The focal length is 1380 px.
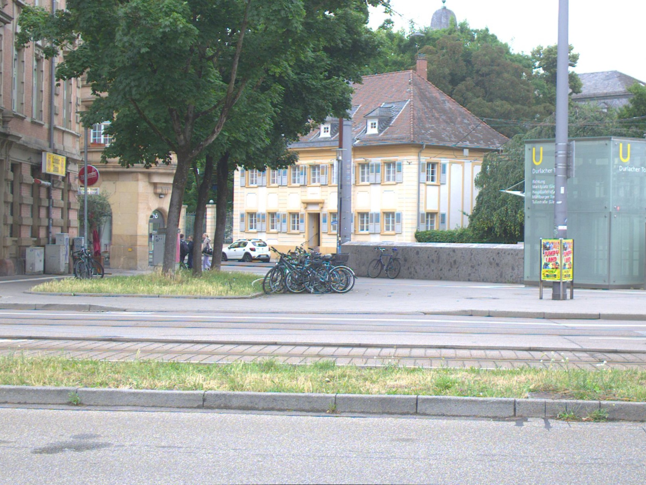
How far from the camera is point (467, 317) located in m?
24.1

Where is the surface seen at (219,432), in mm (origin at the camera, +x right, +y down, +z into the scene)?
(-711, 1302, 9538)

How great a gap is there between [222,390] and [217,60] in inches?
881

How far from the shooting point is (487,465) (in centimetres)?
843

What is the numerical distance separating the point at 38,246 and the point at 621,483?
39059 millimetres

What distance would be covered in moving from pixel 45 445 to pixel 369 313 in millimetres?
16166

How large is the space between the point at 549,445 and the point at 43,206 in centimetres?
3847

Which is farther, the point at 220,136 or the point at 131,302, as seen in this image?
the point at 220,136

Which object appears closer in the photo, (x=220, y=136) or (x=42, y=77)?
(x=220, y=136)

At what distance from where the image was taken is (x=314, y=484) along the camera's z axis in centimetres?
777

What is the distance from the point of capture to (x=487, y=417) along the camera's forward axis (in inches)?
400

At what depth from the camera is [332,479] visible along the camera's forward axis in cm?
798

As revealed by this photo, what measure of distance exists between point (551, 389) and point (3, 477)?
4491mm

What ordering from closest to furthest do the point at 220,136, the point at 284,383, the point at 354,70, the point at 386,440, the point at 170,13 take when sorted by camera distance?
the point at 386,440
the point at 284,383
the point at 170,13
the point at 220,136
the point at 354,70

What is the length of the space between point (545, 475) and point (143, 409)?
3568 millimetres

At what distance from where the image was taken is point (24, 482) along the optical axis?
7.83m

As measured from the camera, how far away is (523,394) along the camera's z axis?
1061 centimetres

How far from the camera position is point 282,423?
10.0 metres

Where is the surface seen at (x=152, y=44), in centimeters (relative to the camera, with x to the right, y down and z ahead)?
(-351, -405, 2842)

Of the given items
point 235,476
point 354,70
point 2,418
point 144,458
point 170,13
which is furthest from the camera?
point 354,70

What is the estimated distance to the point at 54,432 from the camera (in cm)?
949

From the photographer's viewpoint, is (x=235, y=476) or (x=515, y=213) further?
(x=515, y=213)

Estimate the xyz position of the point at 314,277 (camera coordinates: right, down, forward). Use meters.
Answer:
(-0.20, 0.83, 32.94)
